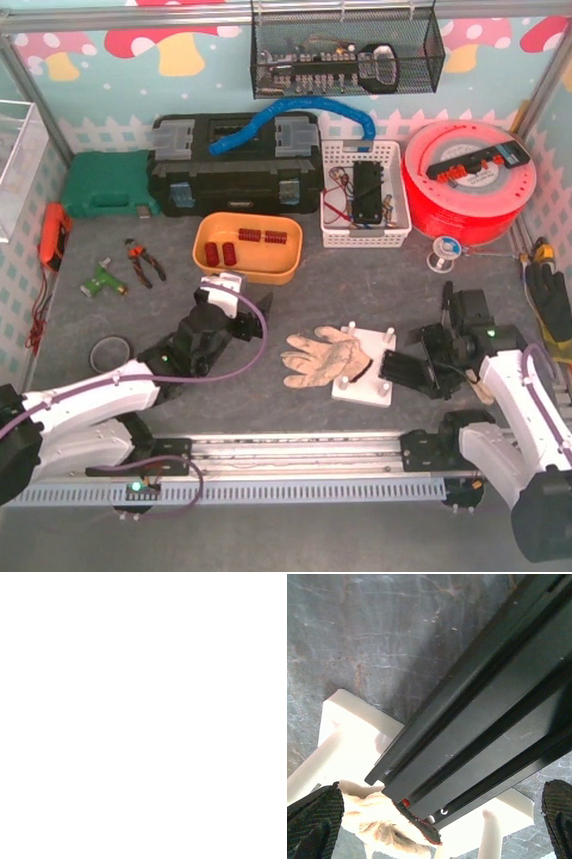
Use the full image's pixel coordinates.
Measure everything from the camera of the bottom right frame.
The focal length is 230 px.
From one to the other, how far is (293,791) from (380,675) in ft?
0.25

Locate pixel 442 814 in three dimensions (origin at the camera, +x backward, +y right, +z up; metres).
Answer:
(-0.140, 0.008, -0.060)

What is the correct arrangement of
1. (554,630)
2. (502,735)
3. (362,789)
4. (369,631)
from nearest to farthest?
1. (554,630)
2. (502,735)
3. (369,631)
4. (362,789)

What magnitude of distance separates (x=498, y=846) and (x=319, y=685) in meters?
0.16

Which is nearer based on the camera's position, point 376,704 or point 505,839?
point 376,704

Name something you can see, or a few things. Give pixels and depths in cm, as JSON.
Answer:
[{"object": "black grooved bar", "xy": [495, 692], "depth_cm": 8.6}, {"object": "plate", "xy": [347, 746], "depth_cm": 15.0}]

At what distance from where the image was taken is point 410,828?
0.655 feet

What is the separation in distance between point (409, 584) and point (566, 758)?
0.12m

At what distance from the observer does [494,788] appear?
0.11 metres

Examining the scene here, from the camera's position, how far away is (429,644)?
0.11 metres

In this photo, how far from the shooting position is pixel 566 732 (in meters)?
0.09

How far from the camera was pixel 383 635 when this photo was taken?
0.12 meters

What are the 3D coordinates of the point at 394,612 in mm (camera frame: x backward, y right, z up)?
(-109, -17, 49)

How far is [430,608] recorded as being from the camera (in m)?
0.10

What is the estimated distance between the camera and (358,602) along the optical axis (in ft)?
0.37

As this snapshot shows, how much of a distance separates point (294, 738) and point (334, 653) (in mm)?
121

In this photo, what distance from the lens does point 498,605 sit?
9.2cm

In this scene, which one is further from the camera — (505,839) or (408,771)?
(505,839)
